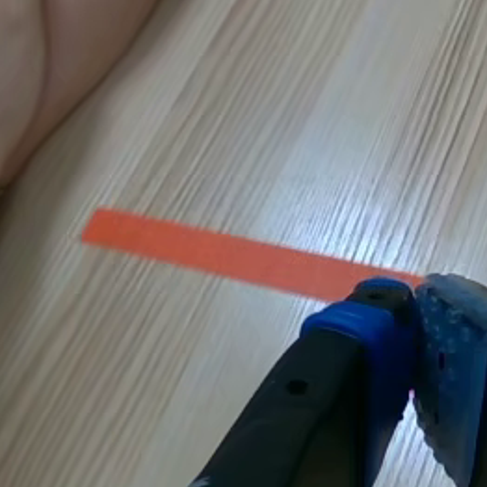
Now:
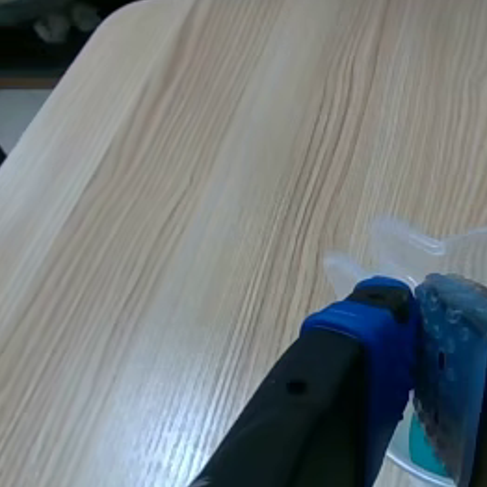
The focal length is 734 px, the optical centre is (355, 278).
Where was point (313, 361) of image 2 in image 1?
on the gripper
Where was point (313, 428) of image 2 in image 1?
on the gripper
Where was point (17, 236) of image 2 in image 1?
out of view
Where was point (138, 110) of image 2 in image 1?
out of view
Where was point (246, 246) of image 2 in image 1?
out of view
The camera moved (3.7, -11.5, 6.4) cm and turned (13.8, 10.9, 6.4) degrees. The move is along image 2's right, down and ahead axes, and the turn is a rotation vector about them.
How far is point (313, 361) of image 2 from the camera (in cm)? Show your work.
In image 1: it moves with the camera, so can't triangulate
Depth by eye ≈ 9.7 cm
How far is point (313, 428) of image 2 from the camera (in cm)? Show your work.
In image 1: it moves with the camera, so can't triangulate
Depth by eye ≈ 8.4 cm
